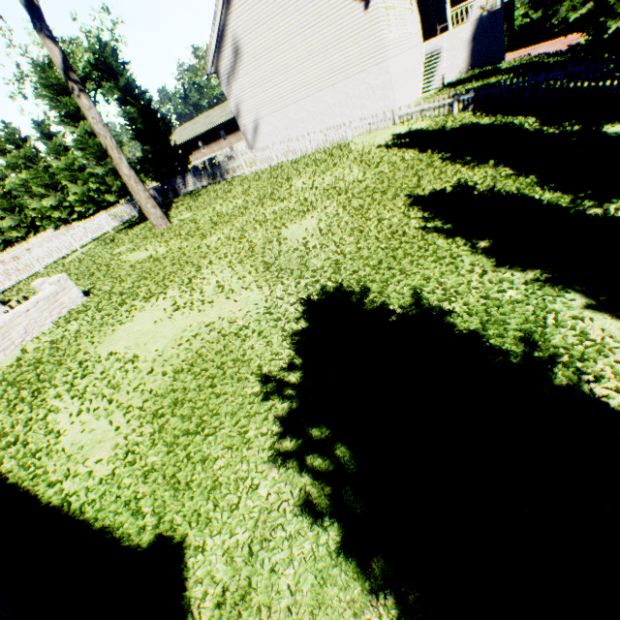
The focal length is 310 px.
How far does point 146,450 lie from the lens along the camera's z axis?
418 cm

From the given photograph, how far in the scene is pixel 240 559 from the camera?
2957mm

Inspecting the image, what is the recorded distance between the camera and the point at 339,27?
50.8 feet

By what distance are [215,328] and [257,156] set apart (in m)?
19.3

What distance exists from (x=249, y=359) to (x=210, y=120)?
2127 inches

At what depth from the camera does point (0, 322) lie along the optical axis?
845cm

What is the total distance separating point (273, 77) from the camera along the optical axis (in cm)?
1814

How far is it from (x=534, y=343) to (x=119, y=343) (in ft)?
25.1

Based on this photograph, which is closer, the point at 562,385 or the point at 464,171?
the point at 562,385

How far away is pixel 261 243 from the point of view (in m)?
8.84

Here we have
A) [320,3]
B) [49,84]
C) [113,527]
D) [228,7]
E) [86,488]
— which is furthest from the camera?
[49,84]

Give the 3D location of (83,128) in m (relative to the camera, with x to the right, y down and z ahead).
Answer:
(-21.72, -17.44, 29.77)

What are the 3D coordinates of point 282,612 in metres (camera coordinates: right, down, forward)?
(-0.23, 2.53, 2.59)

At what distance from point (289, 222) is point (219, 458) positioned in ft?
24.0

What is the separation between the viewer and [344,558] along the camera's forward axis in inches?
108

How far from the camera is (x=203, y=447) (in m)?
4.03

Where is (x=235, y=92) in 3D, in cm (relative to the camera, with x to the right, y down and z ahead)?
(-467, -1371, 1955)

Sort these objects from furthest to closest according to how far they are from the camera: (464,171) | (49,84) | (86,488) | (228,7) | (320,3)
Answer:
(49,84), (228,7), (320,3), (464,171), (86,488)

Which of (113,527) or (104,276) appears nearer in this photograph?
(113,527)

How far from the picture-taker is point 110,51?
81.5 ft

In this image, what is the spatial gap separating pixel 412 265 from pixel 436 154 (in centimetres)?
656

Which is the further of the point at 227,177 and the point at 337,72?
the point at 227,177

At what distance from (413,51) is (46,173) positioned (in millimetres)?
39300
